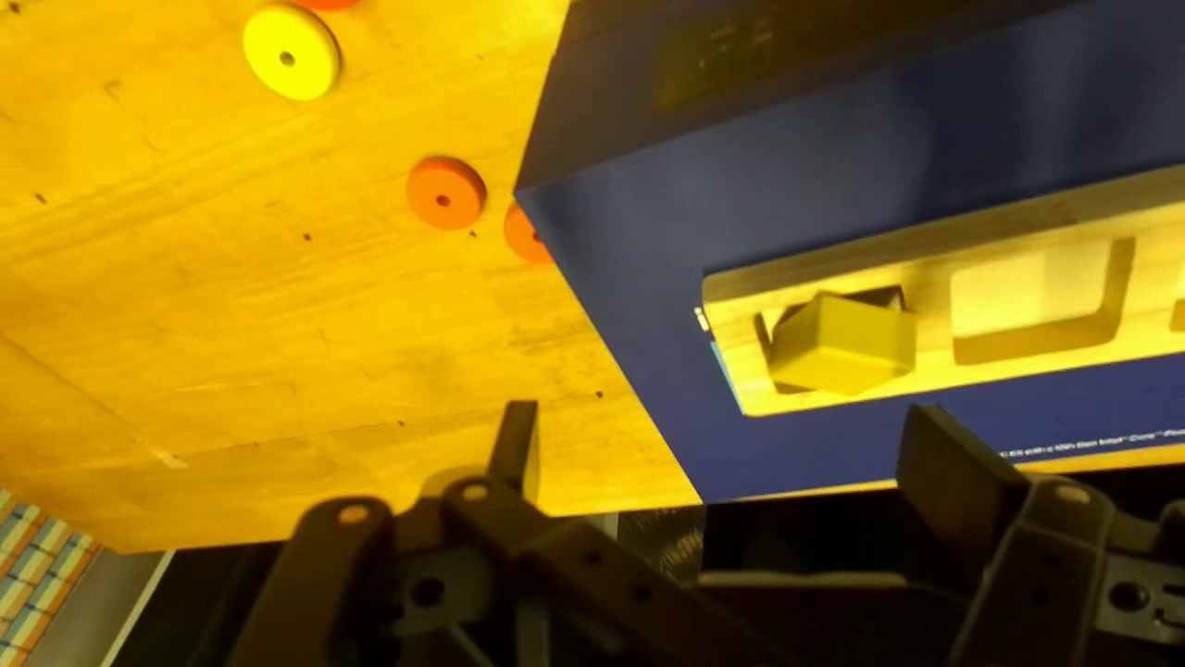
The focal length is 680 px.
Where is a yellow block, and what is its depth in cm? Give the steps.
Position in the image: (847, 343)
Opposite edges: (771, 337), (915, 352)
Apparent size = sqrt((915 - 771)**2 + (352 - 337)**2) = 145 px
True size ~ 3.8 cm
Distance = focal length * true size / apparent size = 680 * 3.8 / 145 = 17.8 cm
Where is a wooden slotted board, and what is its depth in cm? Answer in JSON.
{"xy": [934, 319], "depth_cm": 18.7}
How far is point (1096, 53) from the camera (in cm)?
14.2
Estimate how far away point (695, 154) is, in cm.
17.1
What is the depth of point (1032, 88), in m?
0.149
